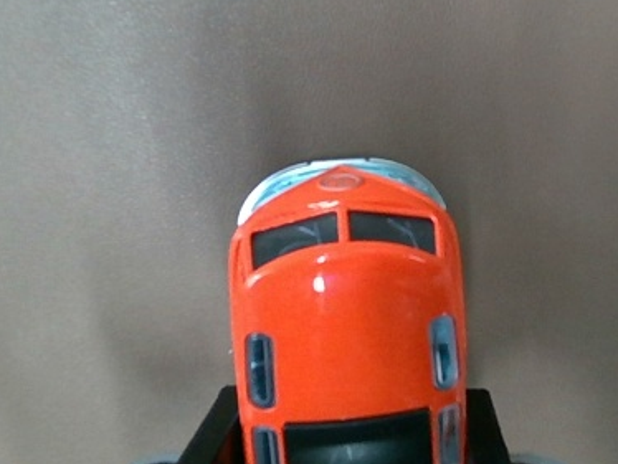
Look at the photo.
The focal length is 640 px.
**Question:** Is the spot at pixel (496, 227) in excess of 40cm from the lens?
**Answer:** No

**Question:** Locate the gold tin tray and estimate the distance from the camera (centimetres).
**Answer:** No gold tin tray in view, so I can't say.

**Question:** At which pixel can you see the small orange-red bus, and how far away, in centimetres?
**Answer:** (349, 319), 11.9cm

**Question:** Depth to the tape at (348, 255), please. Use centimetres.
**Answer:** I don't see the tape anywhere in the frame.

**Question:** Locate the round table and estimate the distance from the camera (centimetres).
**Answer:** I don't see any round table in this image.

